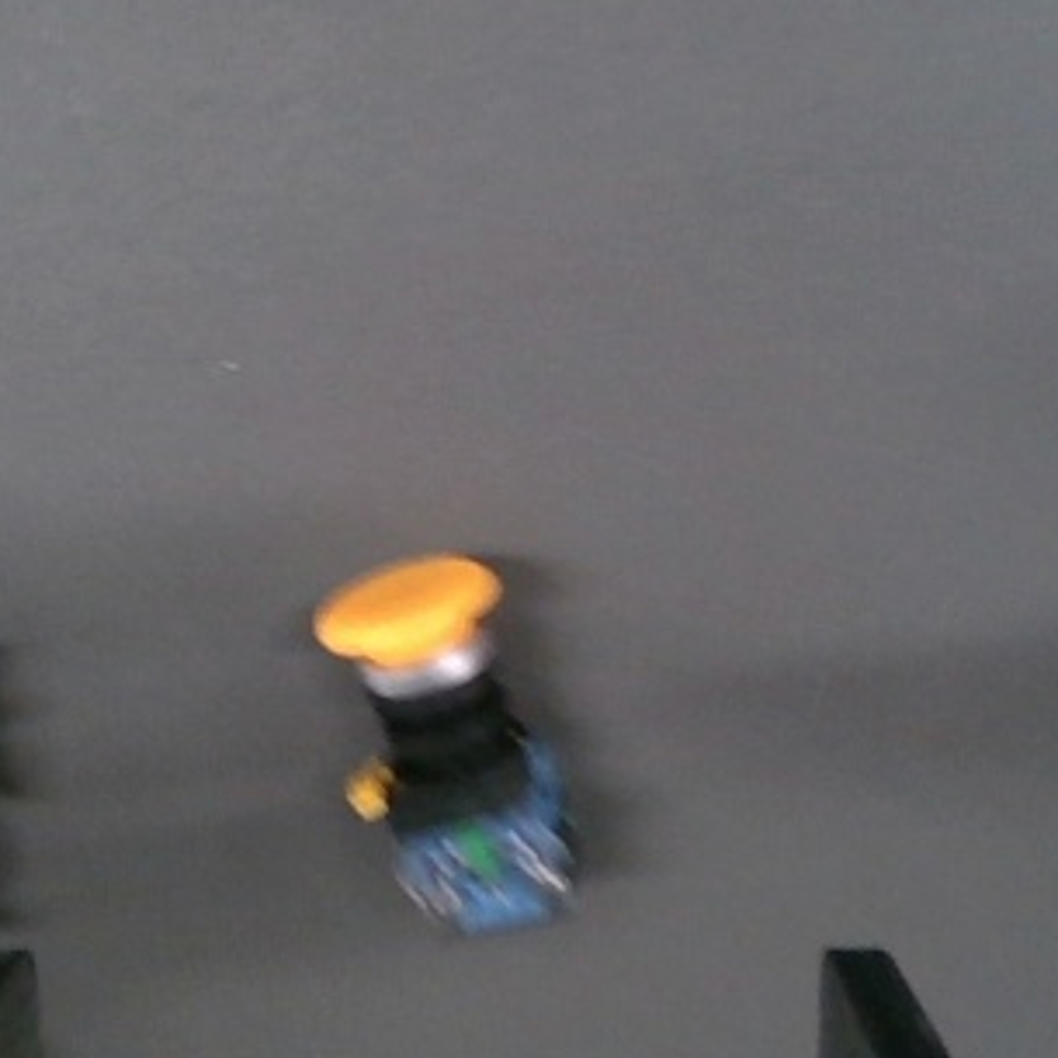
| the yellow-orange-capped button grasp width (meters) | 0.039 |
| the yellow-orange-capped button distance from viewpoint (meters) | 0.282 |
